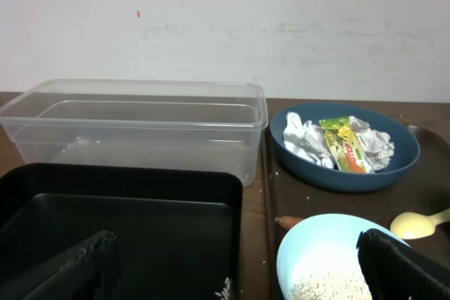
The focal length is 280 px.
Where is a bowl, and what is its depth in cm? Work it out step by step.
Position in the image: (330, 179)
Edge pixels: (273, 138), (418, 158)
Apparent size = √((418 - 273)² + (158 - 138)²) = 146 px
True size ≈ 19.3 cm
Depth = focal length × true size / apparent size = 280 × 19.3 / 146 = 37.0 cm
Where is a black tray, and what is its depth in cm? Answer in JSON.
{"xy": [170, 210], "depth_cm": 32.5}
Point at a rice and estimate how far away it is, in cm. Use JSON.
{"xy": [319, 286], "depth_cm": 24.1}
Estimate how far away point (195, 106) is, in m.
0.43
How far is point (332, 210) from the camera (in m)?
0.33
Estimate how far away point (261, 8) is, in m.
0.53
